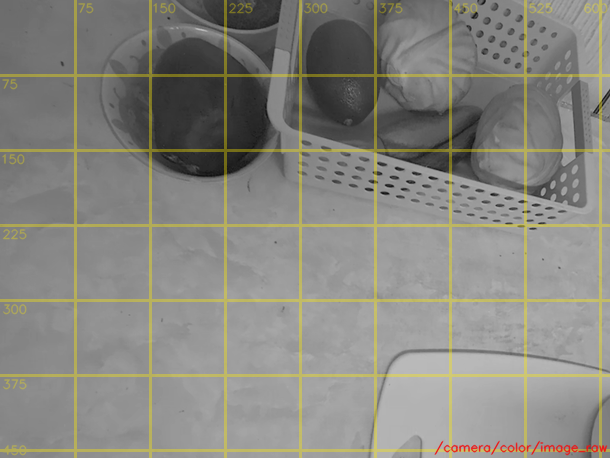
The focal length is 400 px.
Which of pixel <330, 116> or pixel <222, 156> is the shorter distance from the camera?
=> Pixel <222, 156>
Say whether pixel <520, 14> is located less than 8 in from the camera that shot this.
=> No
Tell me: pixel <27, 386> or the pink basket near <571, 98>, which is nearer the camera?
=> Pixel <27, 386>
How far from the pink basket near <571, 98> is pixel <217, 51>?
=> 13.5 in
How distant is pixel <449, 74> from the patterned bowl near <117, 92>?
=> 10.4 in
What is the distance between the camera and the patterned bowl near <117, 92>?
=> 13.4 in
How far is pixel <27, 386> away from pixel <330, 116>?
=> 11.5 in
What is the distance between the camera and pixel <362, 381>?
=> 13.0 in
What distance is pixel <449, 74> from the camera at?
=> 14.3 in
